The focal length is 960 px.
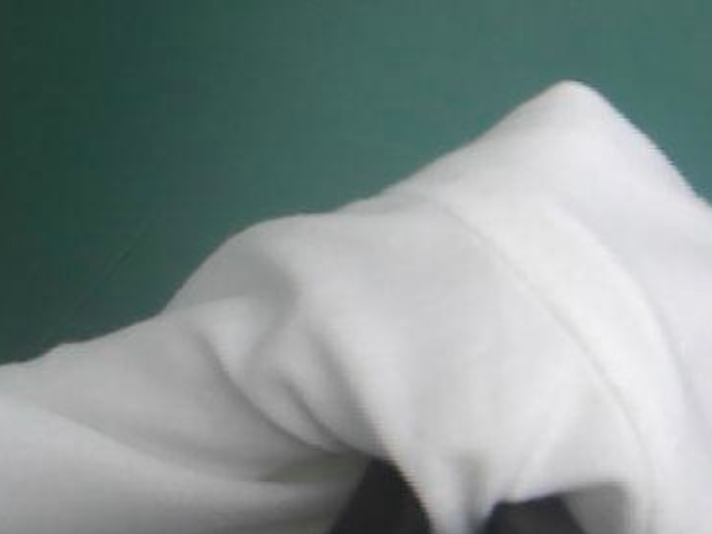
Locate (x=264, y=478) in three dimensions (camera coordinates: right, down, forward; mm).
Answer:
(-11, 26, 122)

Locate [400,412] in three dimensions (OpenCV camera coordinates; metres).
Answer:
(0.005, 0.016, 0.106)

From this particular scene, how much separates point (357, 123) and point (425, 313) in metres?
0.186

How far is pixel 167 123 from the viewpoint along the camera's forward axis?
288 mm

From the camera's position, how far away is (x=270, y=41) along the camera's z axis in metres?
0.296

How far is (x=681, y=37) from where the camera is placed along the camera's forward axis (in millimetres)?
304

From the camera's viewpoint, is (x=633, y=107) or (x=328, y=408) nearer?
(x=328, y=408)

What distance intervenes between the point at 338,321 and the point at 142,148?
7.42 inches

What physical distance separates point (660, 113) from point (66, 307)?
187mm

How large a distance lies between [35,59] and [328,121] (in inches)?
3.40

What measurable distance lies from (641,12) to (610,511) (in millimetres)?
235

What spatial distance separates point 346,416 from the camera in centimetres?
11.0

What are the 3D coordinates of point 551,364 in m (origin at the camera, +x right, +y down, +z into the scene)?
(0.022, 0.011, 0.108)

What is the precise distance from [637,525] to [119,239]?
20.2 centimetres

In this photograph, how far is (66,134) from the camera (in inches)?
11.26

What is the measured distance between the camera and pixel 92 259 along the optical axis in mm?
278

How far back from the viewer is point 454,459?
0.102 meters

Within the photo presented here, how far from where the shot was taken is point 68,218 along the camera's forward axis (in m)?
0.280

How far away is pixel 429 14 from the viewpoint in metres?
0.301

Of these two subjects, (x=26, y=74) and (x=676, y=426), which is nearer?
(x=676, y=426)

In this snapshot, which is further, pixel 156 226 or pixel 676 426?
pixel 156 226
